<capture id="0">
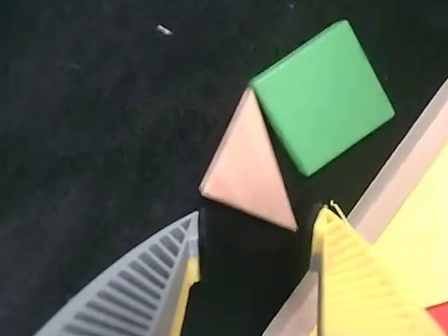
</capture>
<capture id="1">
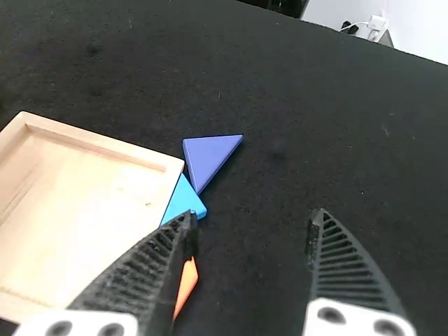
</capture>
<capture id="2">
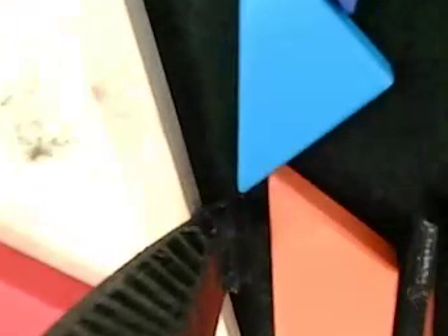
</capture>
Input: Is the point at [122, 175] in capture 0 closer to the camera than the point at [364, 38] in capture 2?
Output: no
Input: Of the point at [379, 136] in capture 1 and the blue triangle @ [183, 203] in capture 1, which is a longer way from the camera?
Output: point at [379, 136] in capture 1
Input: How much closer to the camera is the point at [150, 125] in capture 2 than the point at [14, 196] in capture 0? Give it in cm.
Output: 2.7
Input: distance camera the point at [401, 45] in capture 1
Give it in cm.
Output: 88.9
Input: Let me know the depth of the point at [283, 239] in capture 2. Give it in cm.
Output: 11.8
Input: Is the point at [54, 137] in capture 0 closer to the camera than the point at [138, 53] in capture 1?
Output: yes
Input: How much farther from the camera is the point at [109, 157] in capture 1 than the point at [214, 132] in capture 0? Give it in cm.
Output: 7.5
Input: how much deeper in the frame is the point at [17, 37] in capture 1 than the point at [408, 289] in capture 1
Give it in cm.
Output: 7.7
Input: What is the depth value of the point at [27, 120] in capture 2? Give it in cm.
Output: 11.1
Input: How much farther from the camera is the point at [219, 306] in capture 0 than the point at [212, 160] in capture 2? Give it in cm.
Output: 3.8
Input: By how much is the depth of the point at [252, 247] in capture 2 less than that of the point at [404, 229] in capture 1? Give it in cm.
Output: 9.4
